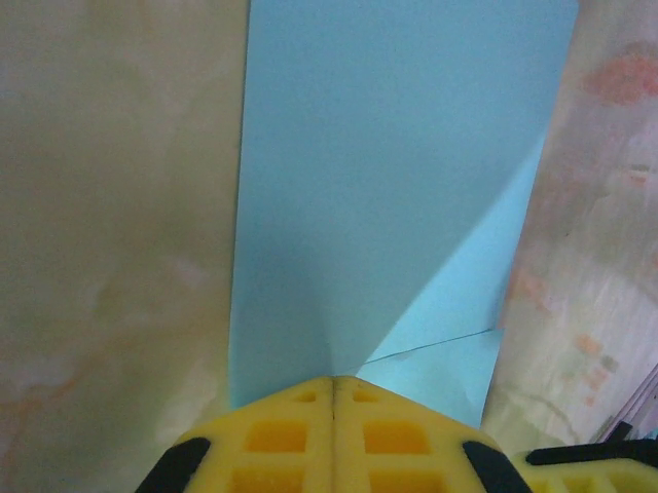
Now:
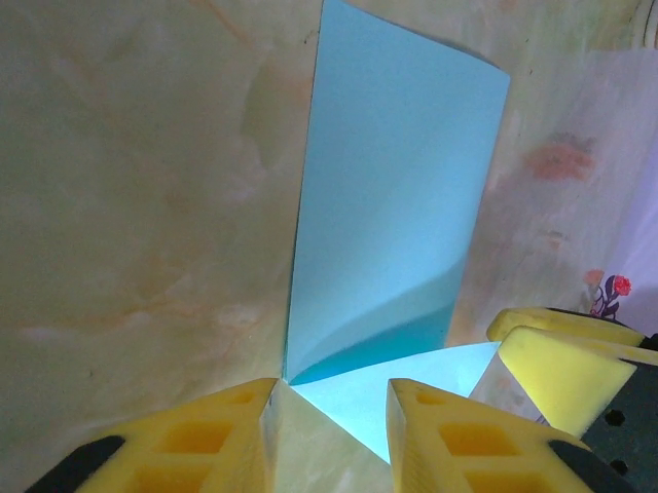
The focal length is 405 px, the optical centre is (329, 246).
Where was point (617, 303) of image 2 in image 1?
out of view
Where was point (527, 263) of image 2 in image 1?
[602, 208]
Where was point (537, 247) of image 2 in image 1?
[613, 185]
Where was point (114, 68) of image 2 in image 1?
out of view
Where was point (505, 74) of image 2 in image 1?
out of view
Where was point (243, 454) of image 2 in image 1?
on the gripper
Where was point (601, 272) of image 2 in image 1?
out of view
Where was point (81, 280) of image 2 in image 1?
out of view
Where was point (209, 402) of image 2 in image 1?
on the gripper
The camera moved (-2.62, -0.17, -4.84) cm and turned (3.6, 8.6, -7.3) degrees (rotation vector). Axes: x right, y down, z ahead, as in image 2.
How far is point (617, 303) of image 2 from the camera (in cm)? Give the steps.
Same point in image 1: out of view, so can't triangulate
Estimated depth ~ 63.2 cm
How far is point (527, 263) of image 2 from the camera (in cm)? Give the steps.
Same point in image 1: (602, 208)
Lens distortion: small
With the camera's turn undone = (602, 208) rotated by (-3.6, -8.6, 7.3) degrees = (522, 264)
Disparity in x = 522 - 527 = -5 px, too small to triangulate
Estimated depth ~ 27.1 cm
